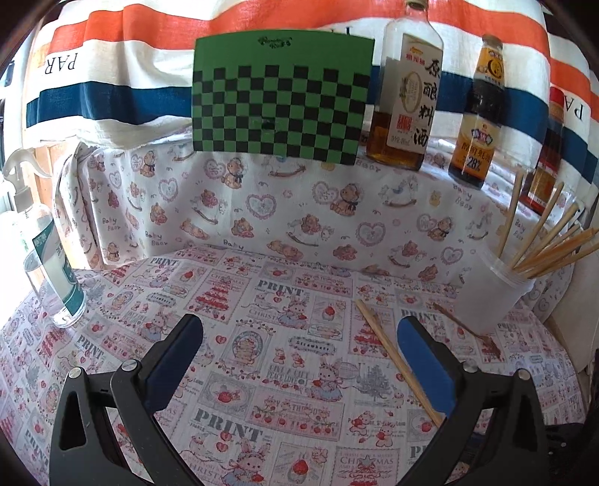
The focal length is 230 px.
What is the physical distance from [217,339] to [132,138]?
30.0 centimetres

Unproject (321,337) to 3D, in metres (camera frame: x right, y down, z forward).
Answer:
(0.023, 0.087, 0.216)

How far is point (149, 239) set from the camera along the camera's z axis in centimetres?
30.3

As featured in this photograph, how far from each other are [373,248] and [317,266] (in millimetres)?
79

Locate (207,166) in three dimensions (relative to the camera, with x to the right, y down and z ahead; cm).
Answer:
(-10.9, -10.0, 24.7)

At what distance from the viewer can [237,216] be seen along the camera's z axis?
0.276m

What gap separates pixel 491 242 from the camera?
24.2 cm

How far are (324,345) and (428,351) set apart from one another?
145 mm

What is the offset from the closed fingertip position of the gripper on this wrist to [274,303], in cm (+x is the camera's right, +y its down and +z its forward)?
(-2.6, 2.4, 11.7)

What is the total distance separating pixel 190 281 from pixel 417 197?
0.940 ft

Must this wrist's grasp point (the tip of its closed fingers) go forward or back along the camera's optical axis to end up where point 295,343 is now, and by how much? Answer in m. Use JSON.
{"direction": "forward", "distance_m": 0.077}

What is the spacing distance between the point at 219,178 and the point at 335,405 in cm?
26.8

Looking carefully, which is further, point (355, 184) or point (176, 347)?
point (355, 184)

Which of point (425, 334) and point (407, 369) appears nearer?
point (425, 334)

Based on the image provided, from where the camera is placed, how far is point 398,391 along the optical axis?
0.166 metres

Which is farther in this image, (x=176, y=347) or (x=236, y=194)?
(x=236, y=194)

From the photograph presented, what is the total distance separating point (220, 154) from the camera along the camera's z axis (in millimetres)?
239

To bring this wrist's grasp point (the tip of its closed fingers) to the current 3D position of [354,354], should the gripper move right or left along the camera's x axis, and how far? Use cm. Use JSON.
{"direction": "right", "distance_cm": 5.4}

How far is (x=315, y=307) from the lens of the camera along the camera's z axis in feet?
0.818

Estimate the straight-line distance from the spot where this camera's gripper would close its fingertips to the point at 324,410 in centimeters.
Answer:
10.1

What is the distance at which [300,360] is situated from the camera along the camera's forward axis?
0.192m

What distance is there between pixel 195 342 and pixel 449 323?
0.939ft

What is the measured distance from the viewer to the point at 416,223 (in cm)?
25.4

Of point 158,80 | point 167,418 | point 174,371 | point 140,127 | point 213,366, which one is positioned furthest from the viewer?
point 140,127

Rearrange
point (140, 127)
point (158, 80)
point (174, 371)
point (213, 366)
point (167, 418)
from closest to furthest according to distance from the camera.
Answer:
point (174, 371), point (167, 418), point (213, 366), point (158, 80), point (140, 127)

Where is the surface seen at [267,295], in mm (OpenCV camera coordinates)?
(-34, 51, 256)

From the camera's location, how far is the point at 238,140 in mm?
207
